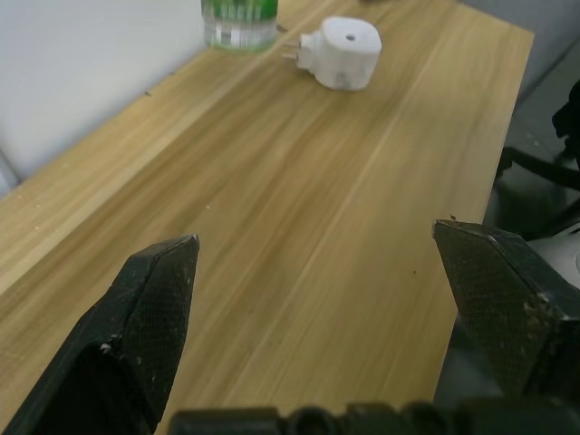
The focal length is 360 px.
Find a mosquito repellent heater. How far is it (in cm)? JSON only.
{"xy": [342, 53], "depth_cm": 33.0}
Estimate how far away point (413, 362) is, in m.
0.23
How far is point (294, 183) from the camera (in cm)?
29.0
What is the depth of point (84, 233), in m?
0.24
